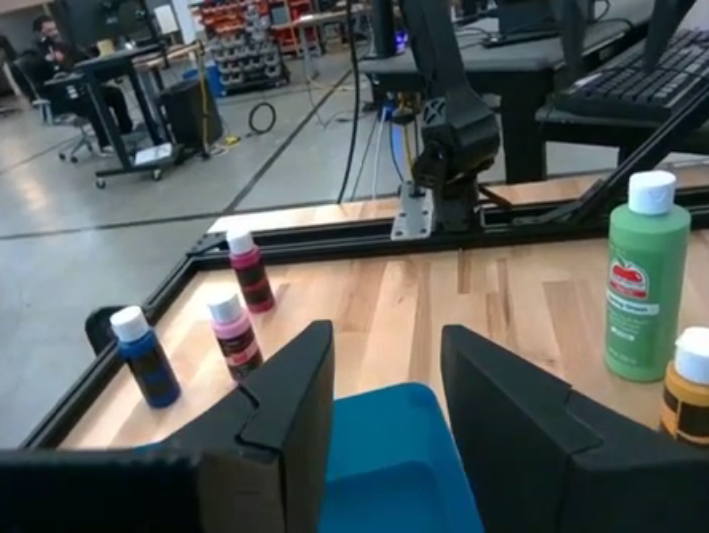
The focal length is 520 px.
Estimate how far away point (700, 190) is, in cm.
60.4
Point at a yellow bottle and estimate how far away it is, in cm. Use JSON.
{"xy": [698, 382], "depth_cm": 29.5}
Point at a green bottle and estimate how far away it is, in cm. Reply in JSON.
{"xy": [649, 222], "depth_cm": 34.6}
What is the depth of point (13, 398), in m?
2.02
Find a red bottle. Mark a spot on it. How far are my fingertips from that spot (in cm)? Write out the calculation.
Where the fingertips would meet: pixel (388, 343), depth ≈ 11.0 cm
Red bottle: pixel (246, 254), depth ≈ 57.2 cm
Forward = object depth - fingertip depth = 57.2 - 11.0 = 46.2 cm
Right of the fingertips ≈ -11.5 cm
Down from the fingertips ≈ -1.8 cm
Total distance = √(forward² + right² + down²) = √(46.2² + (-11.5)² + (-1.8)²) = 47.6 cm
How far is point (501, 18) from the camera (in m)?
1.02
